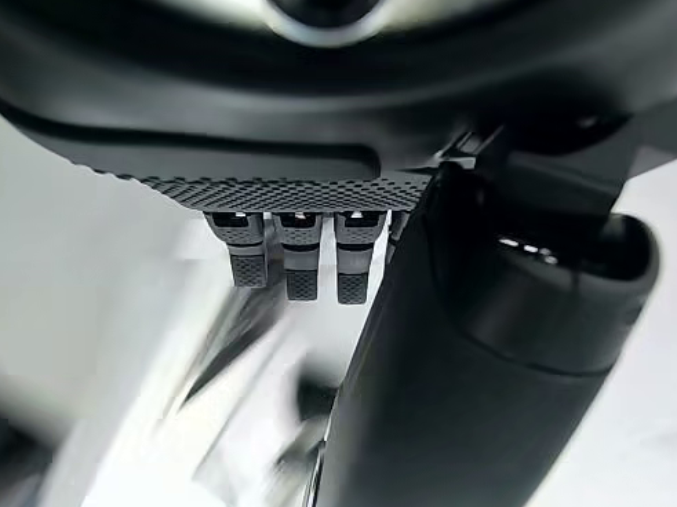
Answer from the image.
Operator: how far apart pixel (196, 194) and pixel (590, 368)
Measure in centimeters. Roughly is fine.
Robot: 8 centimetres
Operator: how far apart pixel (430, 382) and pixel (58, 163)
Measure in centimeters. Roughly is fine.
Robot: 31 centimetres
Operator: how far apart pixel (385, 179) and pixel (526, 4)
Measure in centimeters. Roughly is fine.
Robot: 4 centimetres
Operator: For pixel (430, 382) and pixel (196, 194), whose distance to the camera is larger?
Robot: pixel (196, 194)
Operator: Pixel (385, 179) — depth (centimeters)? Roughly is fine.
Robot: 9 centimetres
Operator: Give me the depth of pixel (590, 368). Measure in centimeters. Roughly is fine.
Robot: 6 centimetres
Operator: Range to pixel (526, 4) (centimeters)? Roughly is fine.
Robot: 5 centimetres
Operator: What distance separates pixel (443, 127) from the camera (centimeters)? Roughly is fine.
Robot: 6 centimetres
